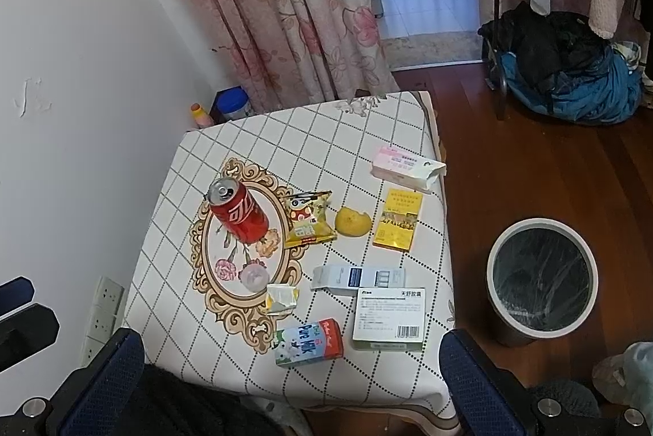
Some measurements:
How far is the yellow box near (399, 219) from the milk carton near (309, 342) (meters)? 0.226 m.
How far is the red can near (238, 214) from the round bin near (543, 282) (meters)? 0.725 m.
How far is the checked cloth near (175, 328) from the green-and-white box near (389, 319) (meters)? 0.360 m.
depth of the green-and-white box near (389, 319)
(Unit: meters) 0.400 m.
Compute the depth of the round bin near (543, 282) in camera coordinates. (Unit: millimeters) 689 mm.
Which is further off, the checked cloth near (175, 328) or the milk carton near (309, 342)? The checked cloth.
